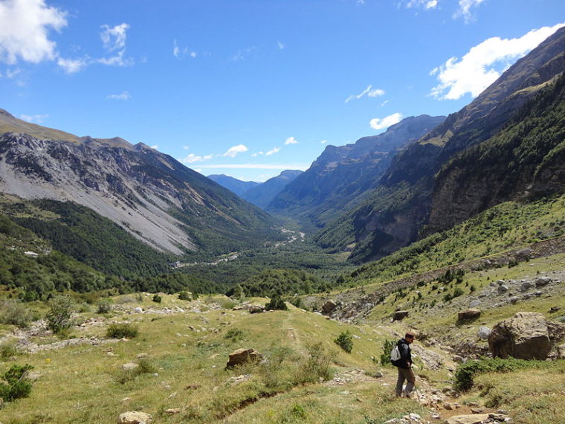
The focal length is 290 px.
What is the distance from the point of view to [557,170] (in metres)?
68.6

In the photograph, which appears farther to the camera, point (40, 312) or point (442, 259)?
point (442, 259)

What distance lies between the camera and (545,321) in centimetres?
1638

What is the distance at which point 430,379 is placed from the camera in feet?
54.0

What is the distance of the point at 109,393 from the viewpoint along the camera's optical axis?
15914 millimetres

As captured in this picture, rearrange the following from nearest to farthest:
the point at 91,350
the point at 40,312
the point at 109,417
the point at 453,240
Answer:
the point at 109,417, the point at 91,350, the point at 40,312, the point at 453,240

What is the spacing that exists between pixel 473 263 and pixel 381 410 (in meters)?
46.0

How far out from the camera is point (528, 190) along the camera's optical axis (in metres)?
74.8

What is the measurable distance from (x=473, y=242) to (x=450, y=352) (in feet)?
167

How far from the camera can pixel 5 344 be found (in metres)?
23.0

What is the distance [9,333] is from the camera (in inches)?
1063

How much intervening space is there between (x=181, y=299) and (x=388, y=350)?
42.8 metres

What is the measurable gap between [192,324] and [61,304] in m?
13.9

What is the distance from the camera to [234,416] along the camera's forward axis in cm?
1145

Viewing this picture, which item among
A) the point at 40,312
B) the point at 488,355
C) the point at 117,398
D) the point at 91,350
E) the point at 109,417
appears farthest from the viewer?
the point at 40,312

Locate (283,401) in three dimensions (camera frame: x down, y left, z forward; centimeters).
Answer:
(823, -5, 1241)

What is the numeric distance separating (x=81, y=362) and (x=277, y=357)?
1515 centimetres

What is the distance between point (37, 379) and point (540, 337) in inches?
1139

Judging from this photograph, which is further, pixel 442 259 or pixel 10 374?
pixel 442 259

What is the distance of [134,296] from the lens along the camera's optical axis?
48438mm

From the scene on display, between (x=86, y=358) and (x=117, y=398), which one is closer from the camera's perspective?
(x=117, y=398)

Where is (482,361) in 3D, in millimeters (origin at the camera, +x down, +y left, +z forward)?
(6878, -9199, 13109)

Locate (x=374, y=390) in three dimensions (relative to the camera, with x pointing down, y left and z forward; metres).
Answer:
(8.26, -4.24, 13.19)
